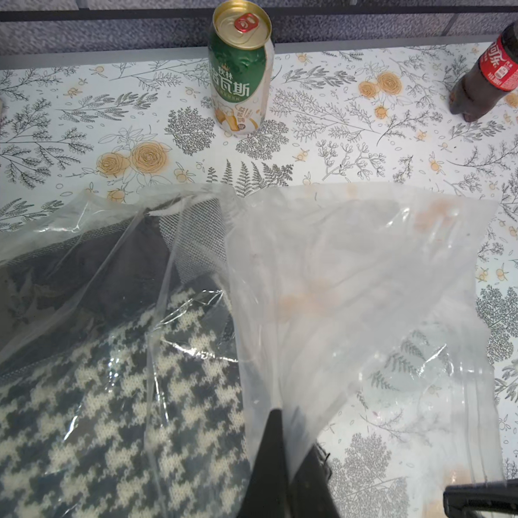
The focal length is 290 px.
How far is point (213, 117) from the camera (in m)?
0.37
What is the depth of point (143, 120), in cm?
34.9
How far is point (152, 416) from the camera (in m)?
0.18
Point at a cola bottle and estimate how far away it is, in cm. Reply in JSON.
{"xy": [517, 52], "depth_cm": 35.0}
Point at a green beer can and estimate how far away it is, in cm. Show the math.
Position in the image: (241, 49)
Endpoints: (210, 67), (272, 67)
Span in pixels = 272 - 210 = 62 px
Real span ≈ 6.0 cm
Depth = focal length · real span / span in pixels = 290 · 6.0 / 62 = 28.1 cm
